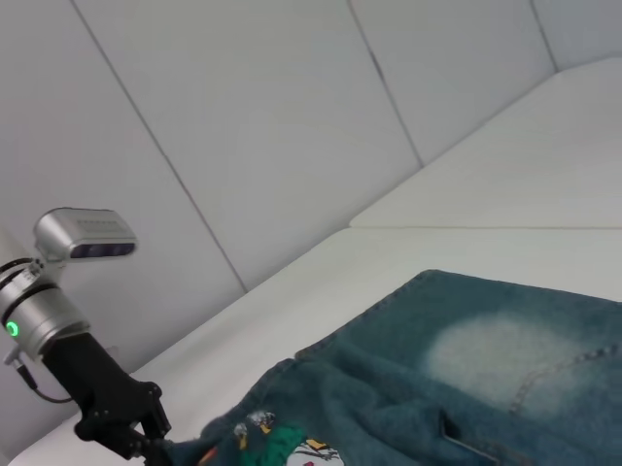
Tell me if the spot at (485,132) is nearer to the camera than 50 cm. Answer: nope
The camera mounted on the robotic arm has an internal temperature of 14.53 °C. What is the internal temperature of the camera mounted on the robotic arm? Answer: 14.53 °C
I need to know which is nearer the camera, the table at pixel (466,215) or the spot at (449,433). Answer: the spot at (449,433)
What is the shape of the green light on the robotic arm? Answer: The green light is ring-shaped.
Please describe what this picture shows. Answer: A robotic arm with a black gripper and a mounted camera is at a piece of blue denim clothing lying on a white surface, with pale panels behind it.
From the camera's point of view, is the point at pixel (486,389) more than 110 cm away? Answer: nope
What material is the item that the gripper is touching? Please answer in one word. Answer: Denim
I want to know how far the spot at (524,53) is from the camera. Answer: 111.6 cm
